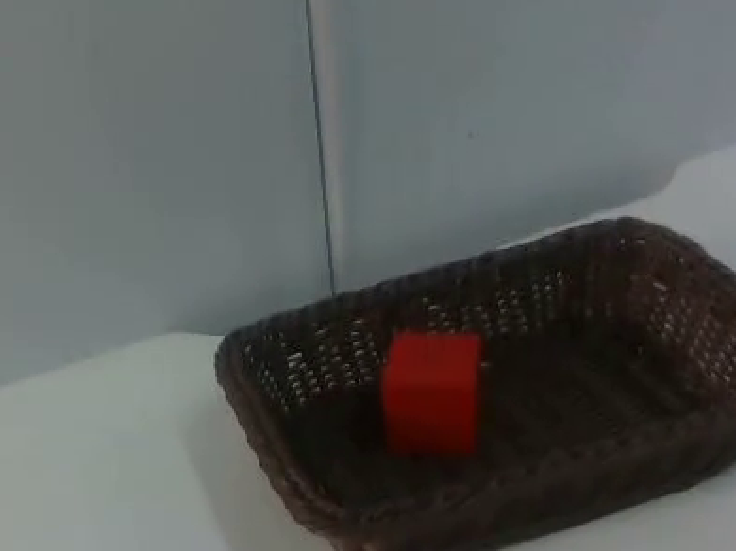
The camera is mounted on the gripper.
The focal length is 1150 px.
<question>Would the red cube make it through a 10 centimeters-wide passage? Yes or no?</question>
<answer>Yes</answer>
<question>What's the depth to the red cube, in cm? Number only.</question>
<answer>62.4</answer>
